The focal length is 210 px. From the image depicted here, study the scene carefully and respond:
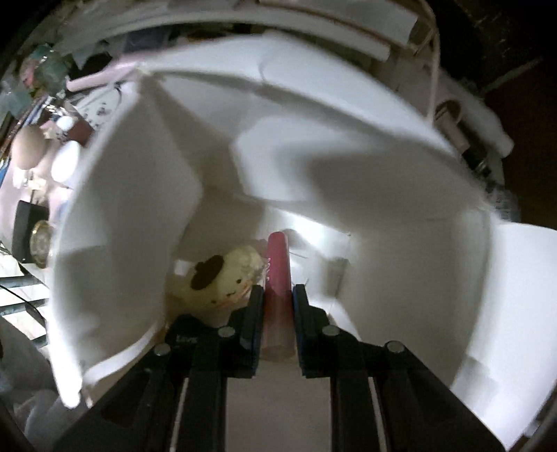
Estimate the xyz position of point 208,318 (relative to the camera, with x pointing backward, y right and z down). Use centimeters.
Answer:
(-16.6, -6.0, 7.1)

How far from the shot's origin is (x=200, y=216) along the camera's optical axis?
0.174 meters

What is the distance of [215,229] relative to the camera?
0.177 metres

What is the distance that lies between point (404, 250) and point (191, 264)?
0.161m

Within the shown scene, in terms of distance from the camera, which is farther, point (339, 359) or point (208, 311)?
point (208, 311)

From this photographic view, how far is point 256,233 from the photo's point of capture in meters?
0.183

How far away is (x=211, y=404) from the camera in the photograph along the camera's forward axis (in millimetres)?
43

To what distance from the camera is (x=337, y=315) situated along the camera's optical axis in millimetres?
178

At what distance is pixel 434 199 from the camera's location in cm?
7.5

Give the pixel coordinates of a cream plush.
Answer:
[223,275]

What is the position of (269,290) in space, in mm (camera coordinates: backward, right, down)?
(-121, -5, 32)

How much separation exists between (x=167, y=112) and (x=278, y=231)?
136 mm

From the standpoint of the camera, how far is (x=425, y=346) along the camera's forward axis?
0.078 meters

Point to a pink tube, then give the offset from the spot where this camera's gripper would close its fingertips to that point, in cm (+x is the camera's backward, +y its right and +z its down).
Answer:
(277,278), offset (0.2, -0.1, -1.0)

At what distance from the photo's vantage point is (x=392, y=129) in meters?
0.052

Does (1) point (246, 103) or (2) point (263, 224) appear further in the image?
(2) point (263, 224)

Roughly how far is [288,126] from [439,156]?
0.056 metres

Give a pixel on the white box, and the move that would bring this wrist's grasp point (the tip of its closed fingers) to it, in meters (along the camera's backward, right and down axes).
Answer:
(348, 139), offset (0.063, 0.023, -0.070)

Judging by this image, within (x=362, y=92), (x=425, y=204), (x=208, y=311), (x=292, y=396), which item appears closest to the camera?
(x=362, y=92)
